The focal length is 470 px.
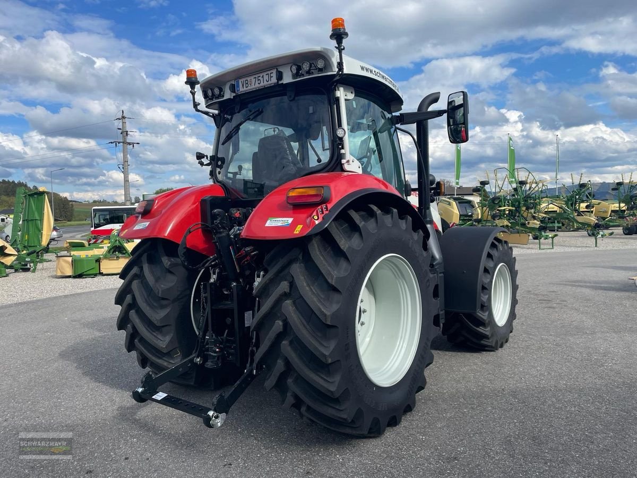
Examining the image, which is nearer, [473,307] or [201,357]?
[201,357]

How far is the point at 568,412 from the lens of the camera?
3123 mm

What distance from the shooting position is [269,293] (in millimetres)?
2617

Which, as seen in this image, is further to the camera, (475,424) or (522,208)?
(522,208)

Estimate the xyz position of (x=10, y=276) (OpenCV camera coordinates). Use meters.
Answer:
(-8.44, 1.04, 12.87)

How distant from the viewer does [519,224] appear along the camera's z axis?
17938 millimetres

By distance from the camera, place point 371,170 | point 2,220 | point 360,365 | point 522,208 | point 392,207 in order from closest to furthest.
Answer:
1. point 360,365
2. point 392,207
3. point 371,170
4. point 522,208
5. point 2,220

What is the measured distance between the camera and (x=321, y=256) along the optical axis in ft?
8.51

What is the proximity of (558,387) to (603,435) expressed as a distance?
820mm

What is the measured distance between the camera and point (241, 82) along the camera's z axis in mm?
3594

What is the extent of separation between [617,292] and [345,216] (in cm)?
693

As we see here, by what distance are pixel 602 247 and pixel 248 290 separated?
17.8m

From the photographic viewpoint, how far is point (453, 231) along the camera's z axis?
465 cm

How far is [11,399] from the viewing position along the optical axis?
3.77m

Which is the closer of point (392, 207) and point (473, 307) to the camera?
point (392, 207)

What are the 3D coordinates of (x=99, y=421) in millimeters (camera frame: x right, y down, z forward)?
(-1505, 1253, 3230)

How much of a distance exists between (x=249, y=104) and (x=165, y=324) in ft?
5.87

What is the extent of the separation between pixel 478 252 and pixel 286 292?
2.40 meters

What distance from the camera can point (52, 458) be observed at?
107 inches

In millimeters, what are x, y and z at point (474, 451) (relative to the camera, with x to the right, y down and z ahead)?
(878, 1192, 2641)

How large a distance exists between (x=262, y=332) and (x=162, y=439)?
3.27 feet

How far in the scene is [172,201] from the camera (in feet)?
11.5

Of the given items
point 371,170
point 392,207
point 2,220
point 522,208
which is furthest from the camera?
point 2,220
